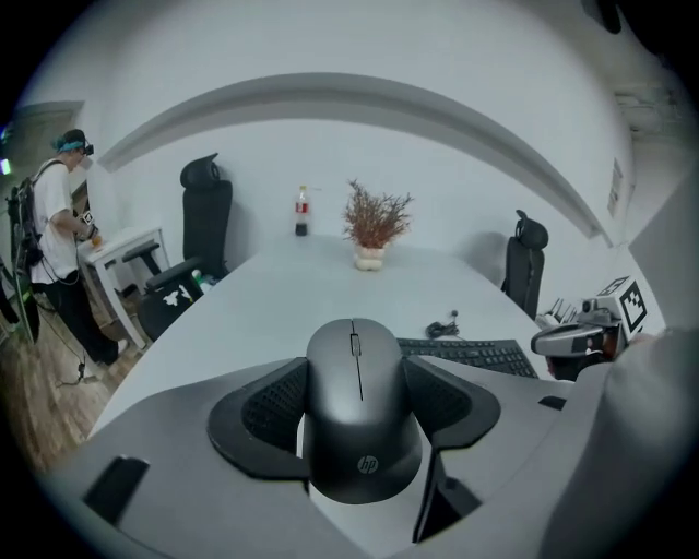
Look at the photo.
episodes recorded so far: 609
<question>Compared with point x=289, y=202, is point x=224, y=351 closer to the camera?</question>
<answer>Yes</answer>
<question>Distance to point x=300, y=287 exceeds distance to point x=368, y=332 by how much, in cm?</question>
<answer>31.3</answer>
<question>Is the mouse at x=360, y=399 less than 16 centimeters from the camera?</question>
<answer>Yes</answer>
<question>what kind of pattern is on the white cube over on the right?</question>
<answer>black and white square marker</answer>
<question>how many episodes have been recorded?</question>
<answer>609 episodes</answer>
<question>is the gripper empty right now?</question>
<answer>no</answer>
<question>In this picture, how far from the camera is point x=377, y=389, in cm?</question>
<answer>8.1</answer>
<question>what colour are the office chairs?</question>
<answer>The office chairs are black.</answer>
